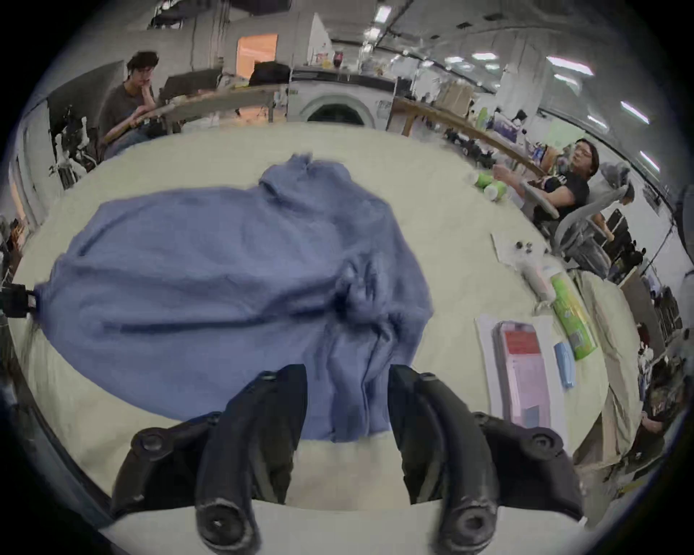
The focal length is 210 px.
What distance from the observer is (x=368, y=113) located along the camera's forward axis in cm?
92.9

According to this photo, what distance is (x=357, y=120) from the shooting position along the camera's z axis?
38.00 inches

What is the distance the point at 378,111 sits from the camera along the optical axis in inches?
36.22

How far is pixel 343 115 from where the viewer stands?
938 millimetres

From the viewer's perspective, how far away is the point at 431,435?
5.9 cm

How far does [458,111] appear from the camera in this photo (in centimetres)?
85.3

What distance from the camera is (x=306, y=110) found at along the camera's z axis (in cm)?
90.1

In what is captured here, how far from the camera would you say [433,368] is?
195mm
